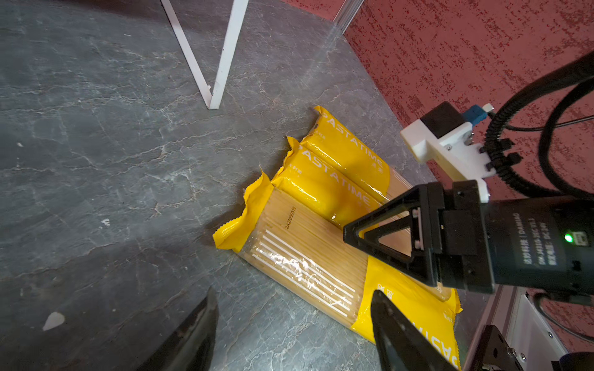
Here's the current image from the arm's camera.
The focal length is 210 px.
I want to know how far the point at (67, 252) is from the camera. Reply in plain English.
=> The point at (67, 252) sits 14.0 cm from the camera.
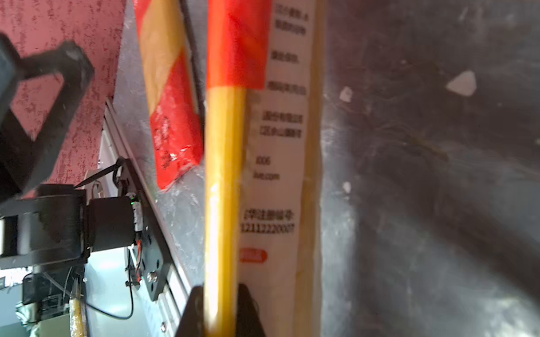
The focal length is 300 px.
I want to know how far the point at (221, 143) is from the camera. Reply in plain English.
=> The point at (221, 143) sits 6.6 cm from the camera.
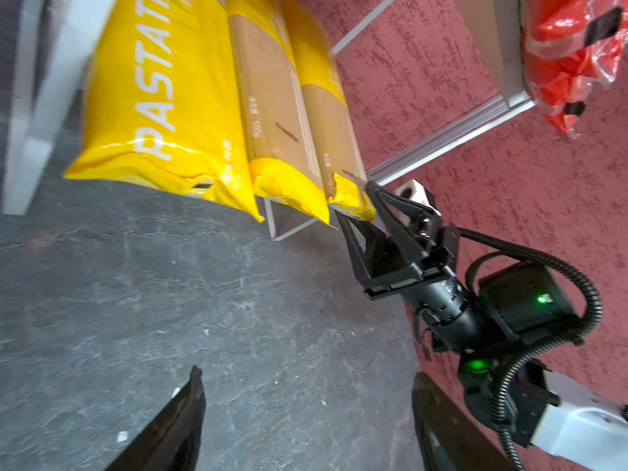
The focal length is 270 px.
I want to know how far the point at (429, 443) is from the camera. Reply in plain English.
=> The point at (429, 443) sits 8.4 cm from the camera.
